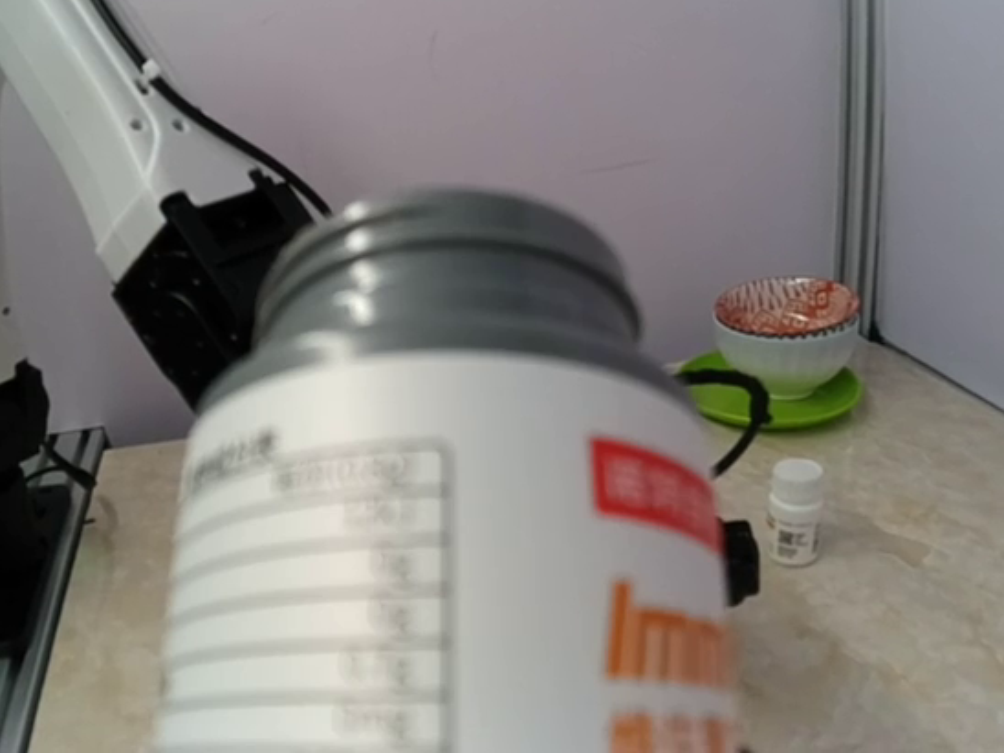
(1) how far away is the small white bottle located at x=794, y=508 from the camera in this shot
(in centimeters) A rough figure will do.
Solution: 51 centimeters
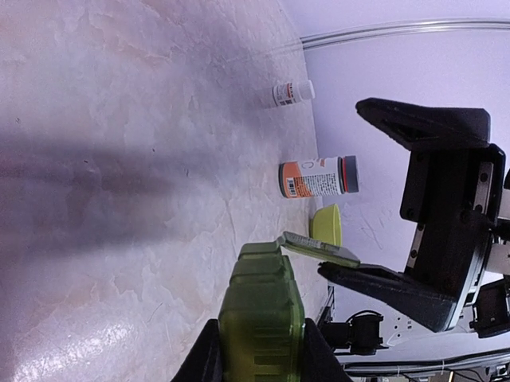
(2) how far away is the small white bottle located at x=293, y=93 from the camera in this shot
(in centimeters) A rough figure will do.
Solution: 40 centimeters
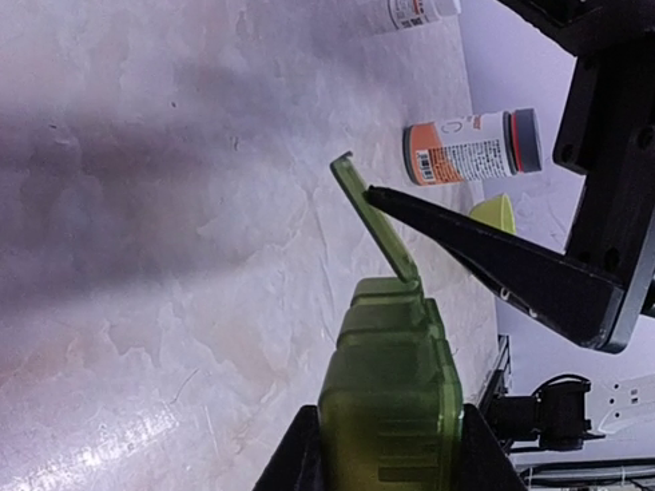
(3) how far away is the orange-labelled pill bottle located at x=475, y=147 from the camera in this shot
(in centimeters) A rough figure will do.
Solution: 36 centimeters
